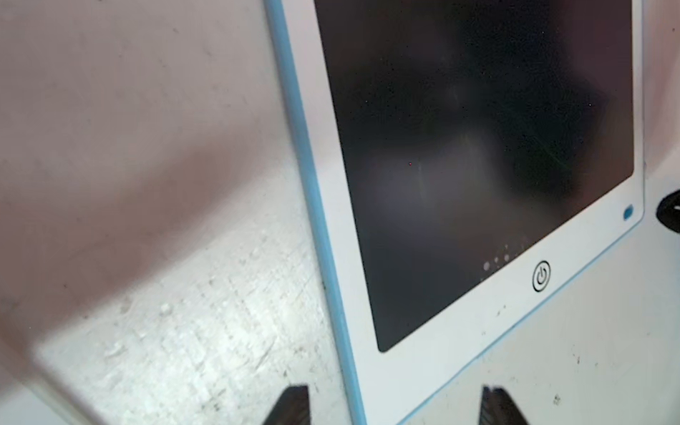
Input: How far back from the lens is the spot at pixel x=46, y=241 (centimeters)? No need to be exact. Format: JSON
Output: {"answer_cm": 10}
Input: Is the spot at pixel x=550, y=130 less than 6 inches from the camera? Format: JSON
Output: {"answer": false}
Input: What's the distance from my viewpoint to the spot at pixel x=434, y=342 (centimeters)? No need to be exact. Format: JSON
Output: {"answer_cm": 17}
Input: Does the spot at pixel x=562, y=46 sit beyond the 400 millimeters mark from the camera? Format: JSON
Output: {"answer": false}
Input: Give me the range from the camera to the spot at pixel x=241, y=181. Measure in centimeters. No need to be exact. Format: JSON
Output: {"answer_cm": 12}
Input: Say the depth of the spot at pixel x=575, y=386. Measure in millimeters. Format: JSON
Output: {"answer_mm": 249}
